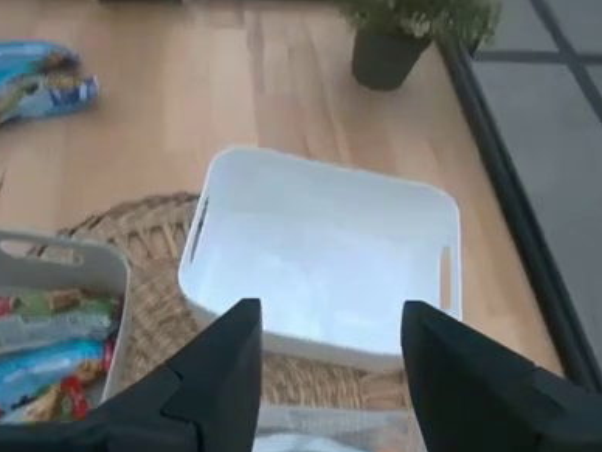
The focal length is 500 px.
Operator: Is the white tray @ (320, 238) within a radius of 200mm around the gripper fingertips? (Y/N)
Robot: N
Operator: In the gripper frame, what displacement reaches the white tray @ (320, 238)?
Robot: 22mm right, 93mm down, 337mm forward
